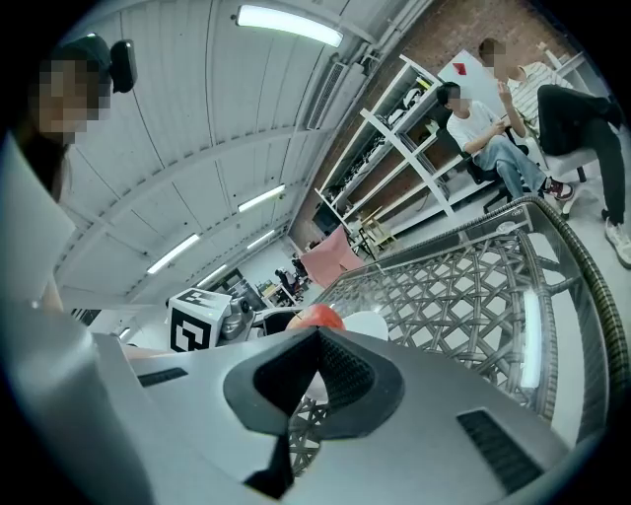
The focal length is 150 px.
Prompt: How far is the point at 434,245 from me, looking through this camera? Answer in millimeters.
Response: 269

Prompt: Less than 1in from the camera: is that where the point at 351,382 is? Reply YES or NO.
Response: NO

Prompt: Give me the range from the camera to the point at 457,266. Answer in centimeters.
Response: 17.7

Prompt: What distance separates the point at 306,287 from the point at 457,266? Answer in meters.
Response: 5.035

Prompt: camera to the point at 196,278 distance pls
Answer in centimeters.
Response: 403.6

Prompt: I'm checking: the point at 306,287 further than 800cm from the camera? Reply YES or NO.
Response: NO

